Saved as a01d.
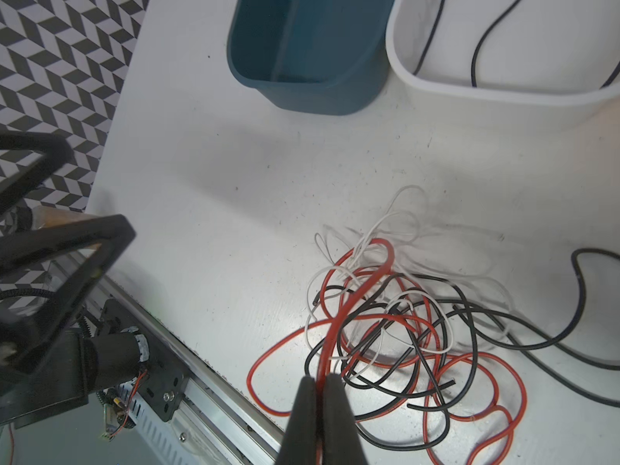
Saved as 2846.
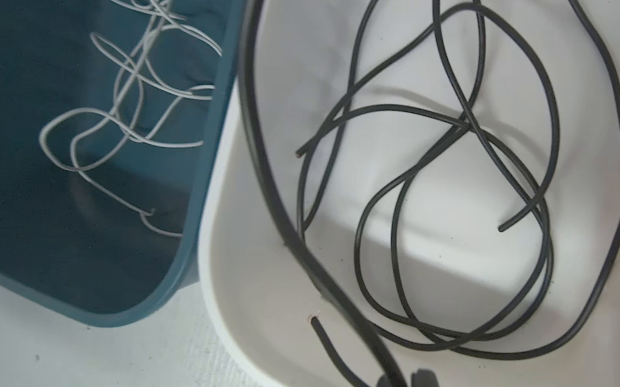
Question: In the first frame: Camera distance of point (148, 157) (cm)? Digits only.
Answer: 42.6

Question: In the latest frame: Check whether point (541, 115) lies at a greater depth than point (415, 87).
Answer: no

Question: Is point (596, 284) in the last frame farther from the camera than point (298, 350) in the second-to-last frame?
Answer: no

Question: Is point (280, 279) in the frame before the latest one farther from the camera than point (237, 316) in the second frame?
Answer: yes

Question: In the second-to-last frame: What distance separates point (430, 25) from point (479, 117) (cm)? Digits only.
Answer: 10.6

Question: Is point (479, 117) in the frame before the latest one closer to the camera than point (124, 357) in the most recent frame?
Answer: yes

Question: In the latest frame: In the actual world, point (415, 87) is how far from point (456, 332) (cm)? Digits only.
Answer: 11.2

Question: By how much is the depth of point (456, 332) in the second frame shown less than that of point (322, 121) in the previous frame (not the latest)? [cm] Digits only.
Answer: 11.8

